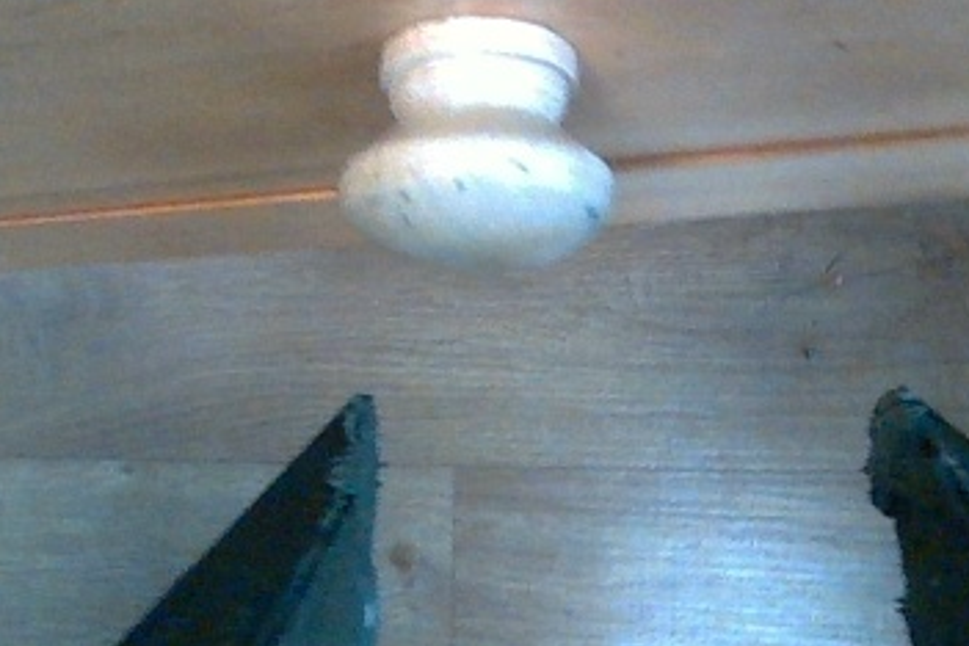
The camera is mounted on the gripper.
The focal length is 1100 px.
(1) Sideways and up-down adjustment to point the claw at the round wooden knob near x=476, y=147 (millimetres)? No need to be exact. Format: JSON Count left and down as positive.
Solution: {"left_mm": 12, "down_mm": -23}
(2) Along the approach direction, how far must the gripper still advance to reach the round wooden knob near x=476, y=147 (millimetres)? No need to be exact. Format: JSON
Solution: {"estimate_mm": 10}
